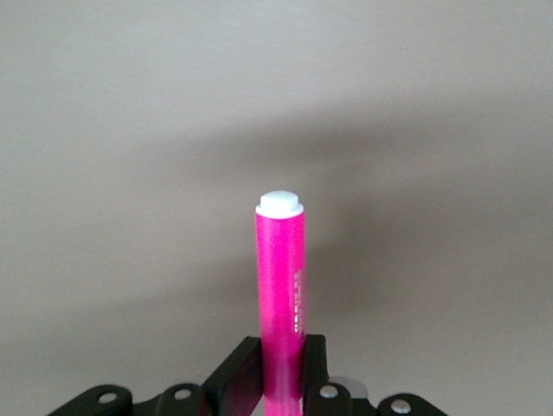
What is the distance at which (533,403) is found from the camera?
0.285 metres

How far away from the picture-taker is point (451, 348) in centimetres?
27.2

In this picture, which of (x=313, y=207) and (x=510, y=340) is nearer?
(x=313, y=207)

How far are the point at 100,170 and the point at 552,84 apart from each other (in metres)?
0.250

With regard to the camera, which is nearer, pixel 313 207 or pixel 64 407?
pixel 64 407

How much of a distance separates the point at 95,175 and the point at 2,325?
0.385 feet

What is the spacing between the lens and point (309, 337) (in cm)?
15.7

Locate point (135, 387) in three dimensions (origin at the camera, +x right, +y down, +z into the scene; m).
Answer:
(-0.092, 0.118, 0.287)

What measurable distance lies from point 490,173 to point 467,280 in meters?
0.068

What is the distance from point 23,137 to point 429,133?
219 millimetres

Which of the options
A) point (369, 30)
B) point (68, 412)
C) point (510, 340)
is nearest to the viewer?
point (68, 412)

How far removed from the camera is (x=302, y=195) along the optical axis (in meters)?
0.243

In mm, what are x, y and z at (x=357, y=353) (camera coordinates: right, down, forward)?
(53, 94, 274)

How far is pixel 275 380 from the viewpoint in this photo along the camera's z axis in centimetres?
14.9

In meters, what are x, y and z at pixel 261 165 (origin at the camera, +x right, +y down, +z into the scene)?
(-0.008, -0.024, 0.237)

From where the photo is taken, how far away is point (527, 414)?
0.287 meters

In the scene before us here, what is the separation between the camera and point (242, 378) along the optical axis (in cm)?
13.8

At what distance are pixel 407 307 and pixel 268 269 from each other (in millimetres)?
157

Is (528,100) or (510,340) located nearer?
(528,100)

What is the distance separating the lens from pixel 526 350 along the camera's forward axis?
0.892ft

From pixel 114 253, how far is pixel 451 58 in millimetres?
217

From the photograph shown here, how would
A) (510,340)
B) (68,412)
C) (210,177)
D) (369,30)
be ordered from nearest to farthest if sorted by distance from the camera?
(68,412)
(369,30)
(210,177)
(510,340)

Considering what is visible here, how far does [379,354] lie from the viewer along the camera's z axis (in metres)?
0.274
